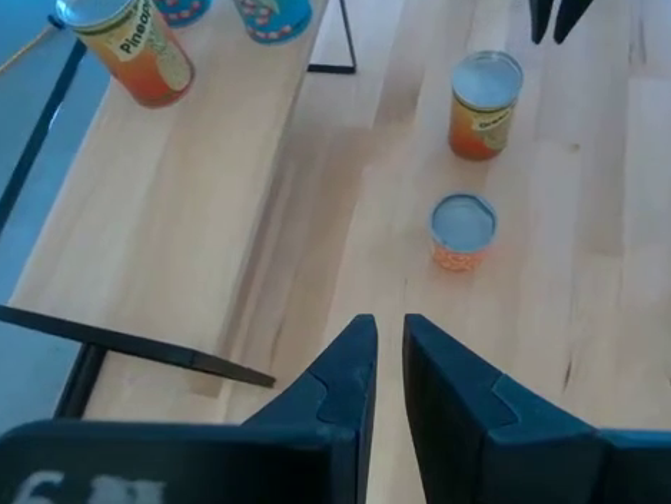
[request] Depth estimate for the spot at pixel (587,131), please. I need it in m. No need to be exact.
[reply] About 0.52 m from the camera.
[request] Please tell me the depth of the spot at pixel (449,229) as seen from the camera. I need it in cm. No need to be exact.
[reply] Its depth is about 45 cm.
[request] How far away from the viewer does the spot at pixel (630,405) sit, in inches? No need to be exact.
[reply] 16 in from the camera.
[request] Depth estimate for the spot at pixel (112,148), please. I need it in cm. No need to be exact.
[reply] About 43 cm.
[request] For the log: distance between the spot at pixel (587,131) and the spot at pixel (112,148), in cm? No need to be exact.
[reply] Straight line: 50 cm.
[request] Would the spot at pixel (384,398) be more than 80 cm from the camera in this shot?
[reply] no
